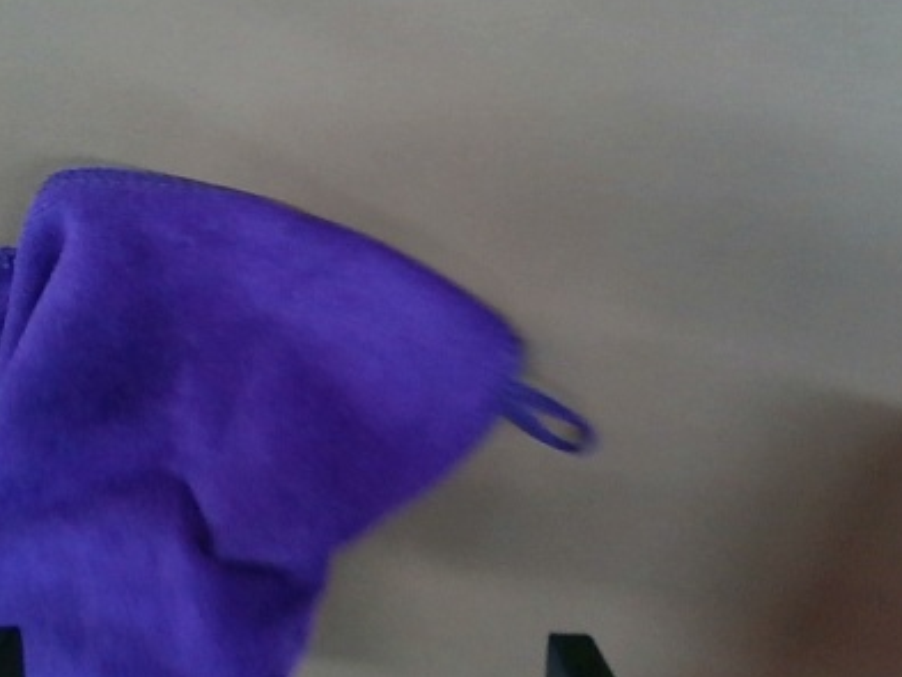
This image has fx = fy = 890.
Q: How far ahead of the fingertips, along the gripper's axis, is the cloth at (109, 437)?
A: About 7.6 cm.
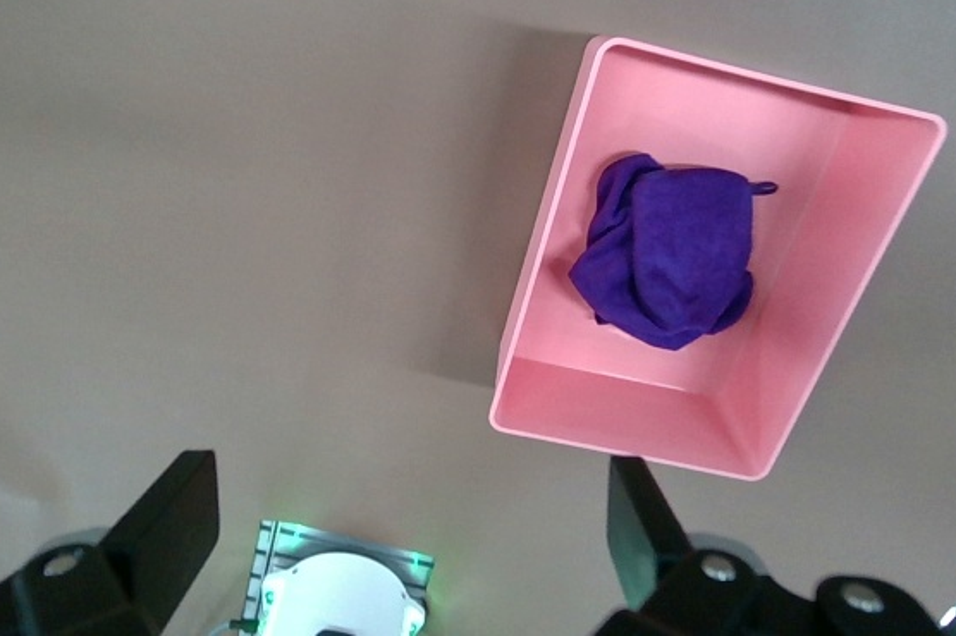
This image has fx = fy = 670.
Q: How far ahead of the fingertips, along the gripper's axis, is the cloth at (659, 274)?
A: About 38.3 cm.
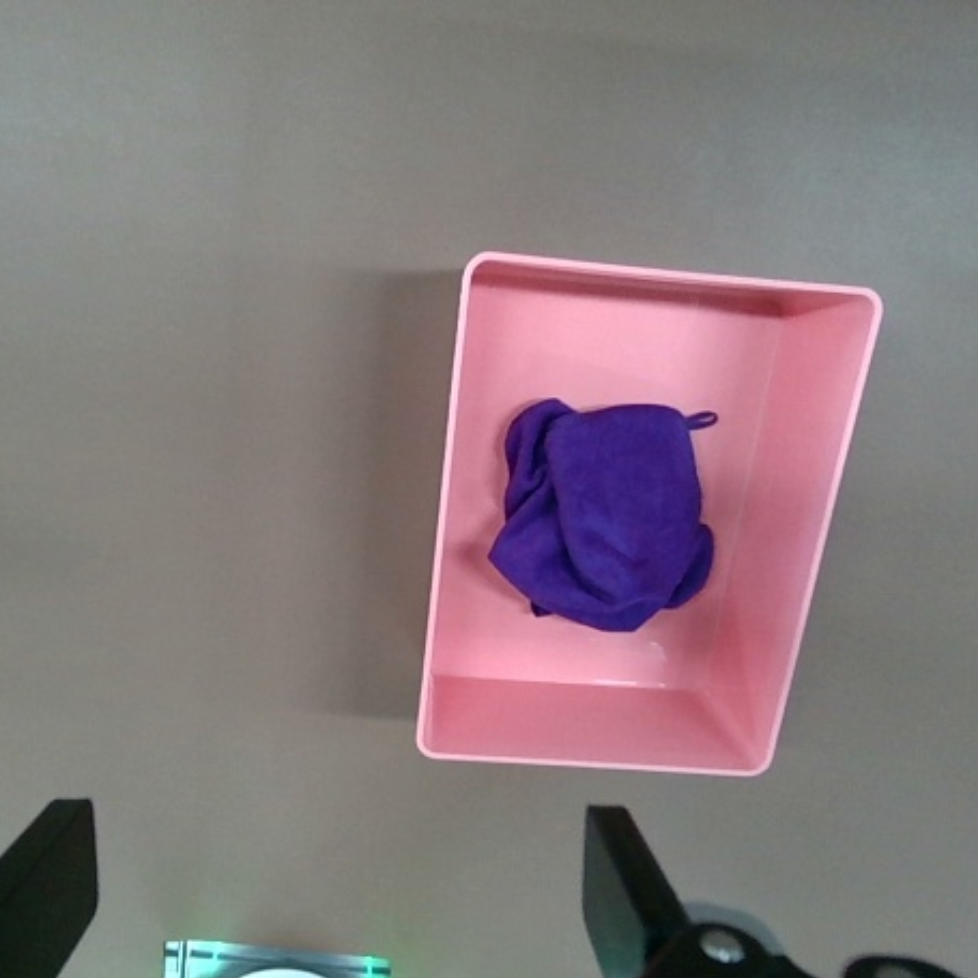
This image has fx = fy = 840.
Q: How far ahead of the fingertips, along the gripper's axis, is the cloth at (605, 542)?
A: About 40.7 cm.
